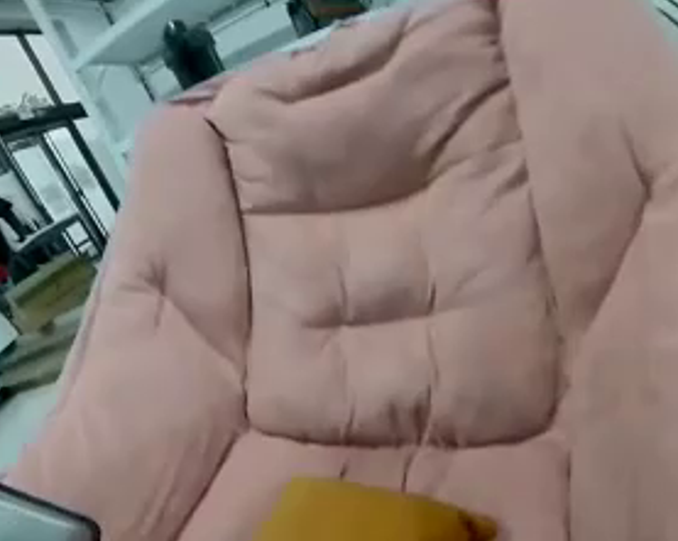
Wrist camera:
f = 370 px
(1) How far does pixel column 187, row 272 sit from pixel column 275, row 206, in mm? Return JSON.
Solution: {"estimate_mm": 141}
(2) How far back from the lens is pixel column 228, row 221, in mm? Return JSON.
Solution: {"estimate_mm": 490}
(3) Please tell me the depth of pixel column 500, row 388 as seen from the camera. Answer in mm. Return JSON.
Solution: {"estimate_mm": 334}
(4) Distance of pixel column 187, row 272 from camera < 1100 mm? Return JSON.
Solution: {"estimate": true}
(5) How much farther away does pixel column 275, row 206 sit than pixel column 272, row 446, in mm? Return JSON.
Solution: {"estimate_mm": 100}
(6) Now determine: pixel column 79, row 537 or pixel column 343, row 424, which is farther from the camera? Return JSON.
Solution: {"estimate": "pixel column 343, row 424"}
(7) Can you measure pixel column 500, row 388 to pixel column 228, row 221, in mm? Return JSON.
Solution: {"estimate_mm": 374}
